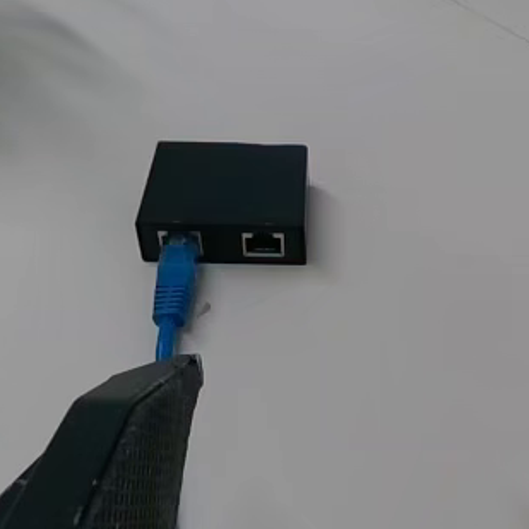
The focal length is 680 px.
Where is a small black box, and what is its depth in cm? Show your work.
Position in the image: (231, 194)
Endpoints: (143, 201), (306, 205)
Size in pixels = sqrt((306 - 143)**2 + (205 - 201)**2) = 163 px
Actual size ~ 5.1 cm
Depth = focal length * actual size / size in pixels = 680 * 5.1 / 163 = 21.3 cm
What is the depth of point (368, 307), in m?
0.214
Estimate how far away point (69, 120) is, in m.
0.263
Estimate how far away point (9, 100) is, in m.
0.269
